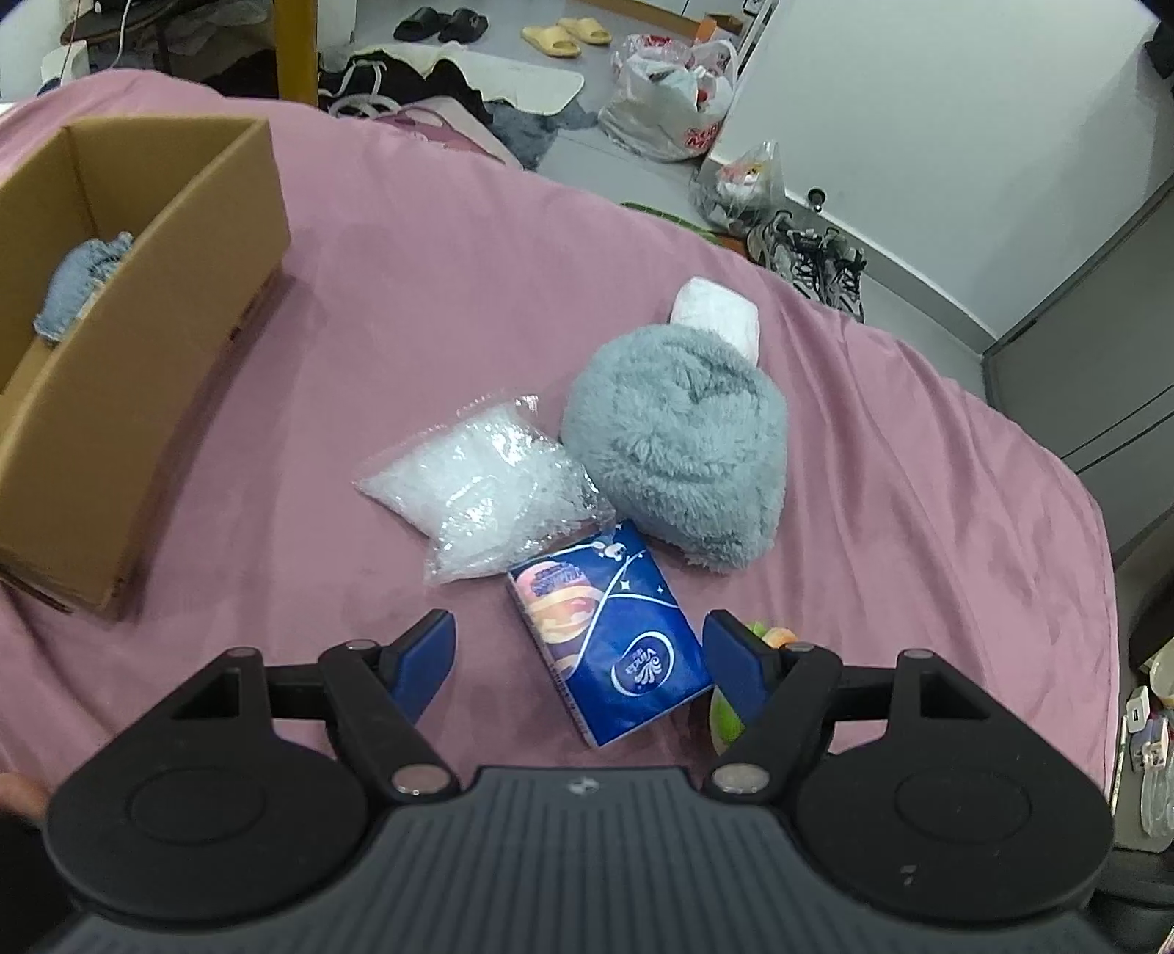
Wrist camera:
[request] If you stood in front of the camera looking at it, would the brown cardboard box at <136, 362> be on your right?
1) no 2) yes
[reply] 2
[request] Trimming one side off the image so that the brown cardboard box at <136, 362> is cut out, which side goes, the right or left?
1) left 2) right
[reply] 1
